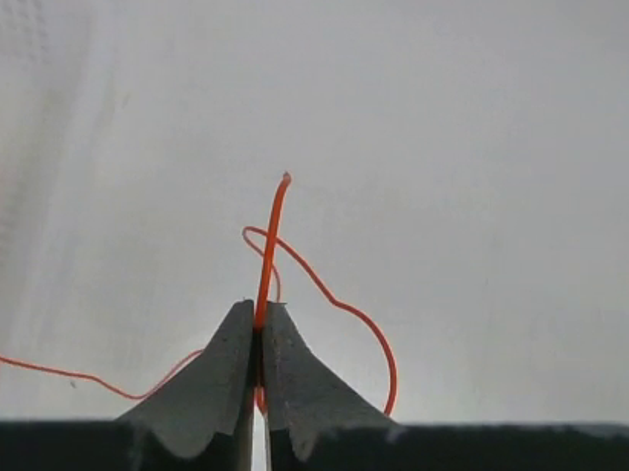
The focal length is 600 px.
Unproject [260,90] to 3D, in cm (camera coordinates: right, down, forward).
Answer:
(-4.2, -11.1, 46.0)

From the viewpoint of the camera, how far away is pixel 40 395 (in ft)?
1.27

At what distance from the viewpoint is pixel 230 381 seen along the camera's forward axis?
3.60 inches

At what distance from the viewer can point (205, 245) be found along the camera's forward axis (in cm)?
43.2

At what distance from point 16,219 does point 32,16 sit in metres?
0.13

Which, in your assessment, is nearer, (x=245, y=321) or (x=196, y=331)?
(x=245, y=321)

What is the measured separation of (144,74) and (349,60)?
161 millimetres

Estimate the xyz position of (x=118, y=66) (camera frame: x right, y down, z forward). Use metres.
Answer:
(-0.145, -0.125, 0.434)

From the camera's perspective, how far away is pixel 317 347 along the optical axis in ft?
1.46

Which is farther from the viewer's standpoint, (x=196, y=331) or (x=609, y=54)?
(x=609, y=54)

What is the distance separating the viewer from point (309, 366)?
100 millimetres

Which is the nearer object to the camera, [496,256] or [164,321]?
[164,321]

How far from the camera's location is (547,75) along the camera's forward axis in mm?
530

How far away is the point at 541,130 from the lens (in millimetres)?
521

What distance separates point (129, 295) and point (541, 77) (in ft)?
1.26

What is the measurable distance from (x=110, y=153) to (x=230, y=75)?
108mm

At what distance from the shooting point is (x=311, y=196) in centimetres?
45.9

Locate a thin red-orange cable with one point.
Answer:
(270, 236)
